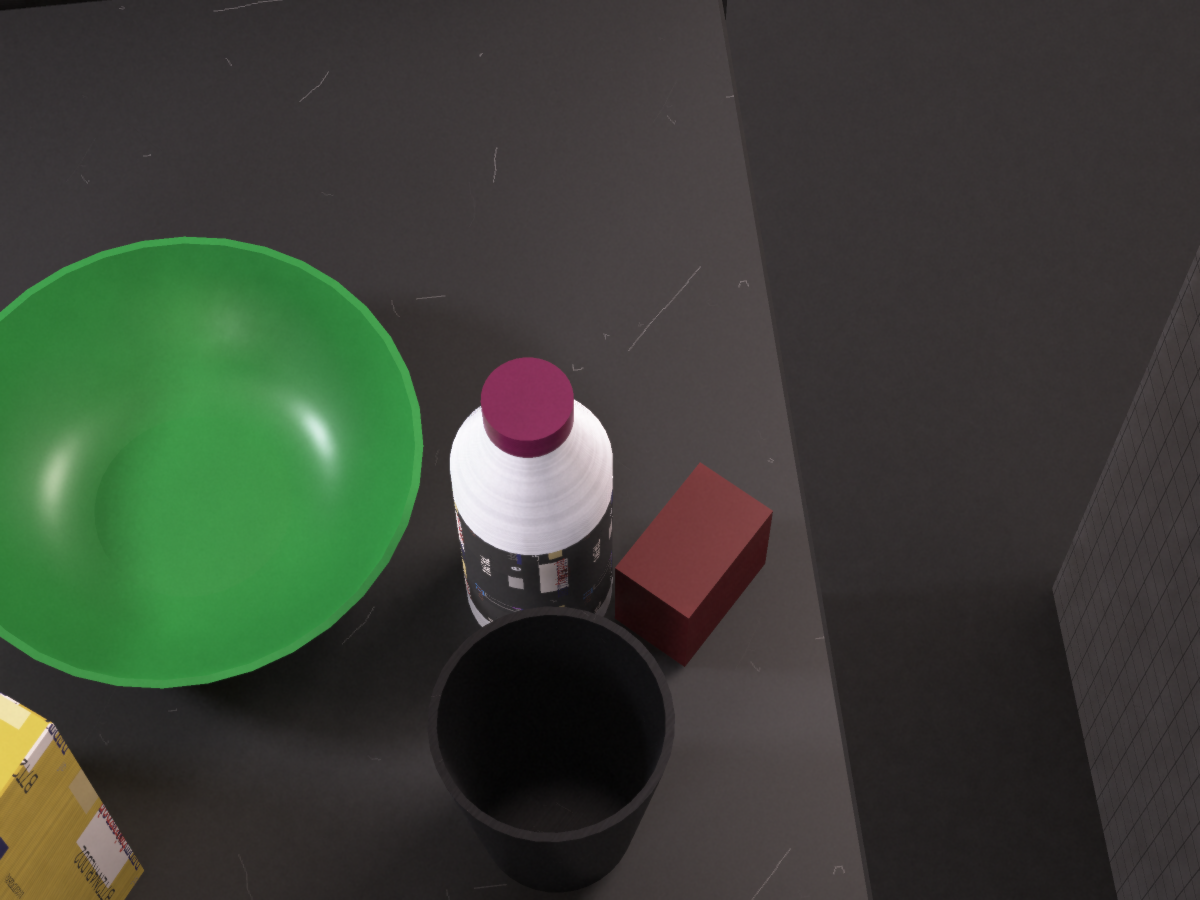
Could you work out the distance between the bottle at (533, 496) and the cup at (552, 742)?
about 12.7cm

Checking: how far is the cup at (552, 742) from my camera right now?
about 90.6cm

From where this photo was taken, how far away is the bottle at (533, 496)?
about 81.9cm

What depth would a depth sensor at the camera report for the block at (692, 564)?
about 89.1cm

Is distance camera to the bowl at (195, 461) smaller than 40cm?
no

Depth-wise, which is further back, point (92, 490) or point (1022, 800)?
point (1022, 800)

